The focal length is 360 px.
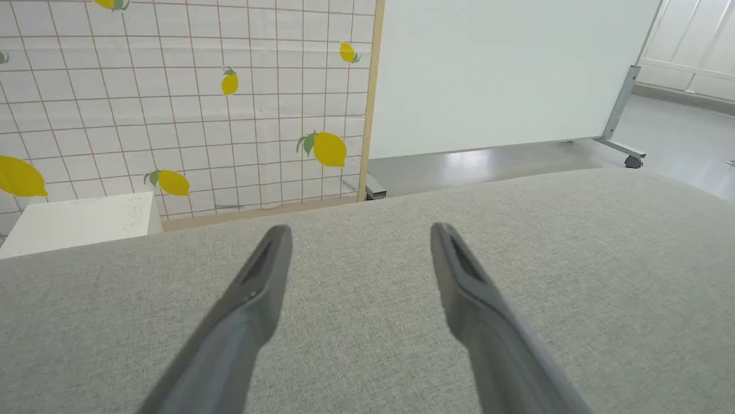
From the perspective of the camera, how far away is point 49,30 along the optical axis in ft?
1.627

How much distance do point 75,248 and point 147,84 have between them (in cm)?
46.1

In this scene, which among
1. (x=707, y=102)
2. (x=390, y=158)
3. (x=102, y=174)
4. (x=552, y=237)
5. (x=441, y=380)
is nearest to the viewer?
(x=441, y=380)

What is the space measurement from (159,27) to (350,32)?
339mm

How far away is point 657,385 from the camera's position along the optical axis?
0.182 meters

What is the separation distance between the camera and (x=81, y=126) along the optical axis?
579mm

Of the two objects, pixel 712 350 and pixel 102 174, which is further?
pixel 102 174

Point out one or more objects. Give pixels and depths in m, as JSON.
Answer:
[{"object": "lemon-print screen", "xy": [124, 70], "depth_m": 0.565}, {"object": "white box", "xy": [77, 223], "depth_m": 0.582}]

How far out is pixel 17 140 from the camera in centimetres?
54.6

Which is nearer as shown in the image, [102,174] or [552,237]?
[552,237]

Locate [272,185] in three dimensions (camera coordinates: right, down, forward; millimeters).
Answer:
(-215, -49, 792)

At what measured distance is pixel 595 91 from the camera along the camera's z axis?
136.5 centimetres

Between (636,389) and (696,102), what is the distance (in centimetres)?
308.9

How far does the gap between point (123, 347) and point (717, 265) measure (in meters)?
0.423

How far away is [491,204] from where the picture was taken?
345 mm

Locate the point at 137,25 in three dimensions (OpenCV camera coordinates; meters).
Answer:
(-0.369, -0.293, 0.543)

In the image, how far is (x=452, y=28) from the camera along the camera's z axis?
979 millimetres

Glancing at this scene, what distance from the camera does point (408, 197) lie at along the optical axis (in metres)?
0.350
